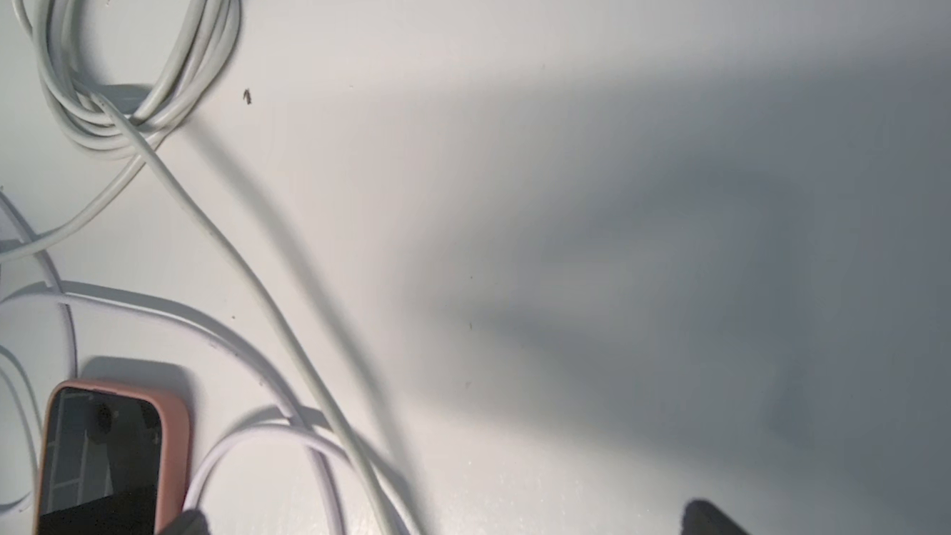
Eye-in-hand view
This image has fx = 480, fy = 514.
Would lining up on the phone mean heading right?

Nope.

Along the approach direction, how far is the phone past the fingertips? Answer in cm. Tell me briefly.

I'd say 7cm.

